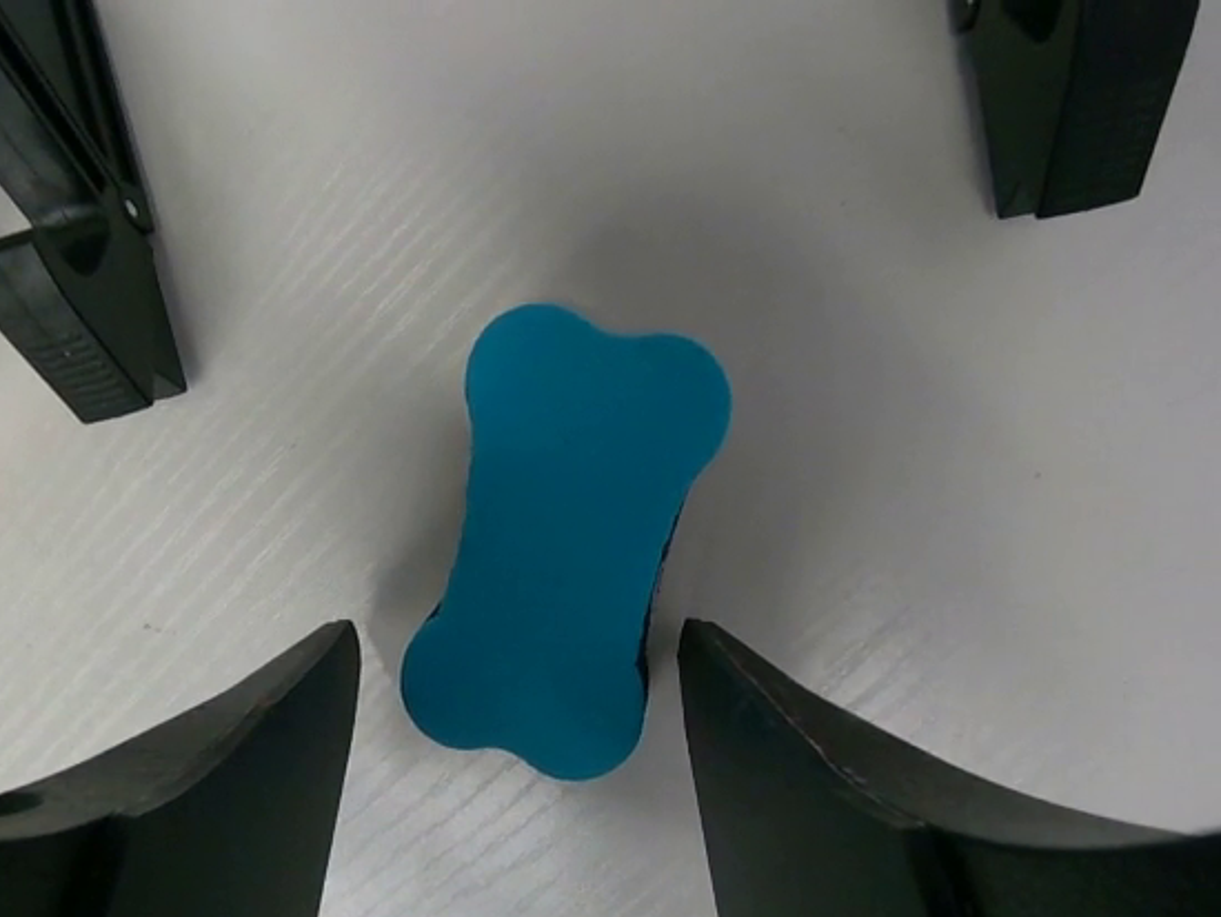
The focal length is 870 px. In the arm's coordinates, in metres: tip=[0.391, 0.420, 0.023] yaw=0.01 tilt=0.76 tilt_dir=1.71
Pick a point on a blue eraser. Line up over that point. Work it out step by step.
Blue eraser: at (596, 427)
Where the gripper would land: (514, 646)
Gap right in the image: about 0.015 m
Gap up in the image: about 0.038 m
Image right, in the arm's axes = (cos(yaw), sin(yaw)) = (cos(0.01), sin(0.01)) = (1.000, 0.010)
Image up, in the arm's axes = (-sin(yaw), cos(yaw)) = (-0.010, 1.000)
Move = gap right * image right + gap up * image up = 0.015 * (1.000, 0.010) + 0.038 * (-0.010, 1.000) = (0.015, 0.038) m
Goal = tip + move = (0.391, 0.420) + (0.015, 0.038) = (0.406, 0.458) m
Length of the move = sqrt(0.015^2 + 0.038^2) = 0.041 m
Already lined up (within 0.02 m)? 0.041 >= 0.02, so no
